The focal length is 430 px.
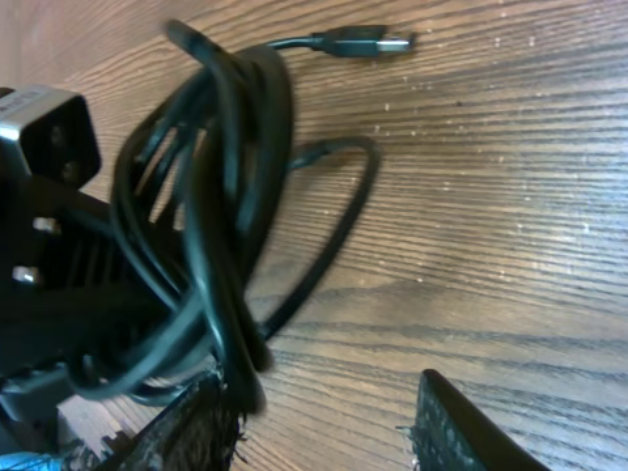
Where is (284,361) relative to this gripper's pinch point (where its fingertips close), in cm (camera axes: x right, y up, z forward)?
(-2.1, -4.0, 15.7)

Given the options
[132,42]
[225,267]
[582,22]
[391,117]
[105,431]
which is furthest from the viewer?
[105,431]

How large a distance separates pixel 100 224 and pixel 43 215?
0.052 feet

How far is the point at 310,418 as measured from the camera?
23.8 cm

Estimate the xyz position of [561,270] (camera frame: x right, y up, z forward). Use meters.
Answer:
(0.088, -0.012, 0.145)

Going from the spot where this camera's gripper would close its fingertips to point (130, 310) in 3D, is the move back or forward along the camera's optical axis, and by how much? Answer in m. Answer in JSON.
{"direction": "forward", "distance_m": 0.031}

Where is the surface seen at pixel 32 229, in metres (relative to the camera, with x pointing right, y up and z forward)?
(-0.085, 0.002, 0.130)

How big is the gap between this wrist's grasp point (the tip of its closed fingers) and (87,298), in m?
0.073

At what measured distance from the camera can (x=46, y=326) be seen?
0.113m

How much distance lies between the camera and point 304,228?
0.237 metres

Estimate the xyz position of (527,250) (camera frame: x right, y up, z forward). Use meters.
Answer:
(0.079, -0.006, 0.153)

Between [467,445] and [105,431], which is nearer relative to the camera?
[467,445]

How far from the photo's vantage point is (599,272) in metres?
0.137

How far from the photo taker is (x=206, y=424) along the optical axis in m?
0.069

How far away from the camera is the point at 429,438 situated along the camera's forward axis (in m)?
0.082

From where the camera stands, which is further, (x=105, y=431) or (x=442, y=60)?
(x=105, y=431)

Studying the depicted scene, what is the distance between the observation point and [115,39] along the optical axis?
0.414m

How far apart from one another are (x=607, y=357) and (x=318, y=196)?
146 millimetres

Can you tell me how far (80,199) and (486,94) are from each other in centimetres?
15.3

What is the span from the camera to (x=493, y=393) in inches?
6.46

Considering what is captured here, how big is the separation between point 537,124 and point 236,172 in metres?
0.113

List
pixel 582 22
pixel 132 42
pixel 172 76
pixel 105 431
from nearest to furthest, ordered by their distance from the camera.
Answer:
1. pixel 582 22
2. pixel 172 76
3. pixel 132 42
4. pixel 105 431

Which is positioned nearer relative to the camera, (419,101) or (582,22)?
(582,22)

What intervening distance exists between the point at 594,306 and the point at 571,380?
0.091 ft

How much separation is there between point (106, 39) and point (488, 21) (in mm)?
403

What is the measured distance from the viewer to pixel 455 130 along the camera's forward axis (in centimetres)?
17.2

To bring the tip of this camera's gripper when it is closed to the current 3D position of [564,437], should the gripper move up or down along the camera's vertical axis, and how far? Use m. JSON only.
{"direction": "down", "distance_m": 0.038}
